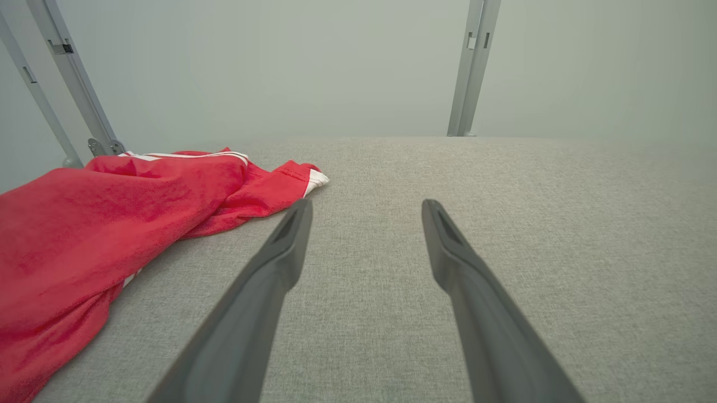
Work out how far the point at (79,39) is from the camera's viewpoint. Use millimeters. around 623 millimeters
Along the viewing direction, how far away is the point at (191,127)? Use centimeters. around 76.5 centimeters
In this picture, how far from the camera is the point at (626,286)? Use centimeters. around 20.3 centimeters
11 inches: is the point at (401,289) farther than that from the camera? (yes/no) no
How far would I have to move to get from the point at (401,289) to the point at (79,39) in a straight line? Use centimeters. around 94.3 centimeters
